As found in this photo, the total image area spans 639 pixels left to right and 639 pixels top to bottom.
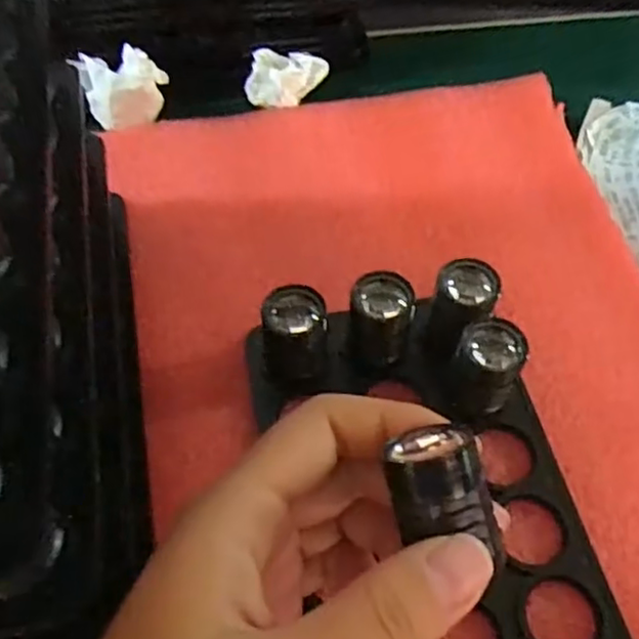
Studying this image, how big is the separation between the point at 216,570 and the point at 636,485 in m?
0.158

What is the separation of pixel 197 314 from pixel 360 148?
0.118 m

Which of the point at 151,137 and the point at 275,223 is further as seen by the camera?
the point at 151,137

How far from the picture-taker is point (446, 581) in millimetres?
145

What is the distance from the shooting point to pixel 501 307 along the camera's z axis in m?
0.271

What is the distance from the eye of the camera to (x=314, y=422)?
17.3cm

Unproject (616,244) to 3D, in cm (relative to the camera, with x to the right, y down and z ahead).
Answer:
(13.0, -3.3, 28.9)

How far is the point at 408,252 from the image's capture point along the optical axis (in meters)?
0.288

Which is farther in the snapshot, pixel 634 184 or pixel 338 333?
pixel 634 184

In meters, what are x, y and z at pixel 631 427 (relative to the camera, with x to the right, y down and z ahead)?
(0.115, 0.040, 0.244)

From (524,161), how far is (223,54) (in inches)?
6.41

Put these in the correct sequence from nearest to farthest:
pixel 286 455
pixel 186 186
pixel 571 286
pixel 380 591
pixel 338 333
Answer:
1. pixel 380 591
2. pixel 286 455
3. pixel 338 333
4. pixel 571 286
5. pixel 186 186

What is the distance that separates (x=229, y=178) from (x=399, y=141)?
0.084 metres

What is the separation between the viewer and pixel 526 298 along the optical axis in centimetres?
27.5

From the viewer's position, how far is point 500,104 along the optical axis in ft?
1.090

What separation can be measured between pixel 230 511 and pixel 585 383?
15.9 cm

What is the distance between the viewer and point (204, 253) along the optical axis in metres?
0.283

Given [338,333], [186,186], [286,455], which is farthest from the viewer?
[186,186]

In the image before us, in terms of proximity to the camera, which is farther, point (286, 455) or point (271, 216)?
point (271, 216)

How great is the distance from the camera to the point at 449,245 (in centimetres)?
29.1

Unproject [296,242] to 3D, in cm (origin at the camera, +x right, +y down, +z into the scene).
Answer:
(-1.0, -3.4, 28.8)

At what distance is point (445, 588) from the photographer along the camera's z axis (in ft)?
0.474

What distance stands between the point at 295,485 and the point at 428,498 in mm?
33
